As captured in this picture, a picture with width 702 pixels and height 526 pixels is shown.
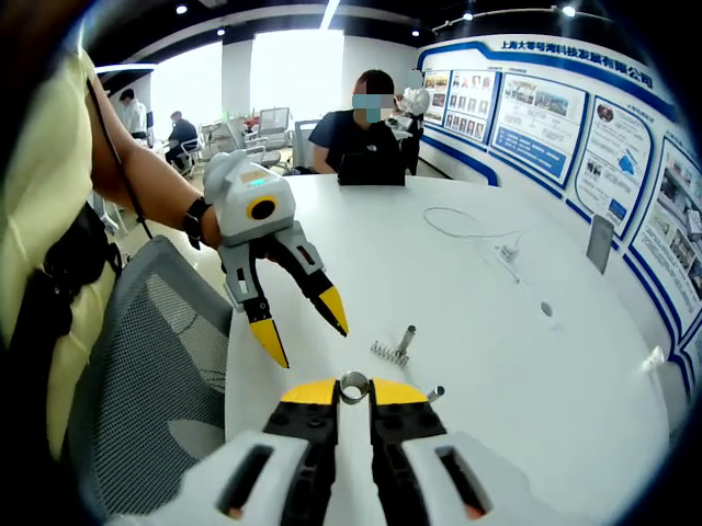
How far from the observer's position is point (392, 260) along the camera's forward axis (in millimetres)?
442

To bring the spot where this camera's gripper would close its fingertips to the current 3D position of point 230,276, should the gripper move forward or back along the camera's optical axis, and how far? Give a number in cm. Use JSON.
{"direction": "forward", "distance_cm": 6.7}

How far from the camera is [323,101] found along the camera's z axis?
3.42 metres

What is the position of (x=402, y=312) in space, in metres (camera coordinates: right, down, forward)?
(0.072, 0.066, 0.348)

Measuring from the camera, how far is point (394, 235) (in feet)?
1.67

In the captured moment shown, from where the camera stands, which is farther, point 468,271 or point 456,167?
point 456,167

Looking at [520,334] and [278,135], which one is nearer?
[520,334]

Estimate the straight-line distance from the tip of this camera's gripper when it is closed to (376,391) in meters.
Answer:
0.03

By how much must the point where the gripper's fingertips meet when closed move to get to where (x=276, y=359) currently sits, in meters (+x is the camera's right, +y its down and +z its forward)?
(-0.071, 0.015, 0.054)

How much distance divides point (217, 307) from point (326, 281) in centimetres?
20.0

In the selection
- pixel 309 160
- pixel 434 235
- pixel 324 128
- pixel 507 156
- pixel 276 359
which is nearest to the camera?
pixel 276 359

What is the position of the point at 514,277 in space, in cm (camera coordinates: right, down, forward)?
(36.4, 1.7, 43.5)

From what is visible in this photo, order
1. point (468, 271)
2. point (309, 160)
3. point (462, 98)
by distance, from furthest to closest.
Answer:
1. point (462, 98)
2. point (309, 160)
3. point (468, 271)

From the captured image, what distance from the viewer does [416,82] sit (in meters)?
3.27

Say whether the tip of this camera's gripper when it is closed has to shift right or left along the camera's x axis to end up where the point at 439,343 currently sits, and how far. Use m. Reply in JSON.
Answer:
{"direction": "right", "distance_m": 0.118}

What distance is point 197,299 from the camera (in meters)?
0.27

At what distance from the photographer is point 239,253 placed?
204mm

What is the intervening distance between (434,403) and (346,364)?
0.413ft

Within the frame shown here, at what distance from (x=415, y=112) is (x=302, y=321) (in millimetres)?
2617

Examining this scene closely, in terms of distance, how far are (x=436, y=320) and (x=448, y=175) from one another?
3626mm

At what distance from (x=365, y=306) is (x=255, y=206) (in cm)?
23.2

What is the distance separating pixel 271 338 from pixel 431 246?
40.6cm

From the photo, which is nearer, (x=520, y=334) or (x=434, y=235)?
(x=520, y=334)

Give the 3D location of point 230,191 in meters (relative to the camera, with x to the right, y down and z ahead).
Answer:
(-0.102, -0.065, 0.162)

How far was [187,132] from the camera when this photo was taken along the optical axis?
7.595 feet

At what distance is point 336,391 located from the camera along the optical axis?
0.09 metres

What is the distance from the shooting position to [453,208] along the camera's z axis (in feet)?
2.16
